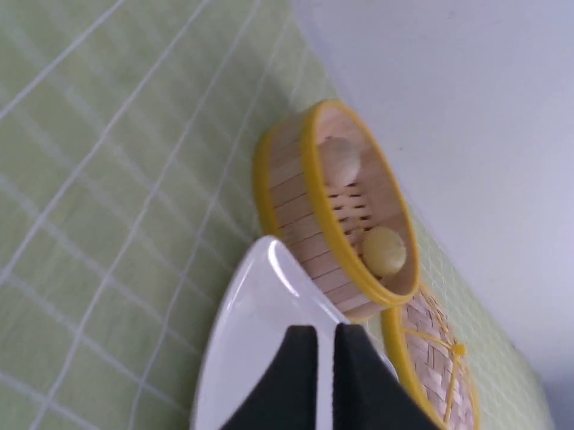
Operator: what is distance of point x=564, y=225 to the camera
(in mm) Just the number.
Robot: 917
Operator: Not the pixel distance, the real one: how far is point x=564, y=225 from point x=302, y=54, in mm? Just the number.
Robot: 540
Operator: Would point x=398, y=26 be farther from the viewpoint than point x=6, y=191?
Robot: yes
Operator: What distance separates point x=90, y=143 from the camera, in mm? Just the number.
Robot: 346
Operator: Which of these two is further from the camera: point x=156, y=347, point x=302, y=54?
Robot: point x=302, y=54
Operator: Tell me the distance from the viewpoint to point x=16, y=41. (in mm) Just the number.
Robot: 322
